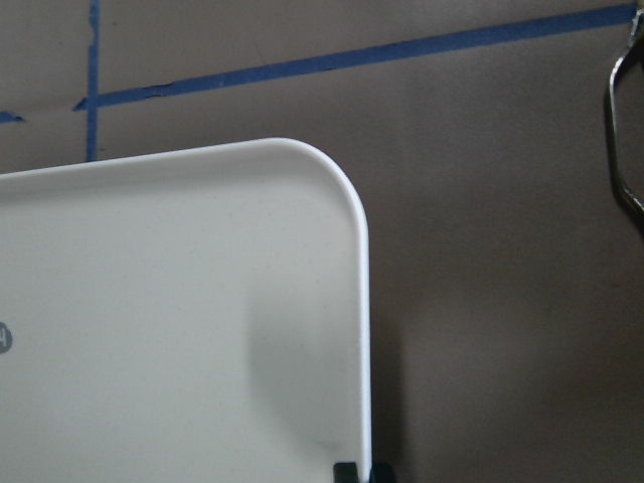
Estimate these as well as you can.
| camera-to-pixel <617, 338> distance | 9.2 inches |
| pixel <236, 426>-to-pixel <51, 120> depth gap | 6.6 inches |
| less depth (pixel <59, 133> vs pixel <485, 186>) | pixel <485, 186> |
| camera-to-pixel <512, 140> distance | 10.1 inches |
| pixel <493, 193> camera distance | 10.1 inches |
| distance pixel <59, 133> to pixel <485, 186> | 12.7 inches |
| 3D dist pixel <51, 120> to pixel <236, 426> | 11.9 inches |
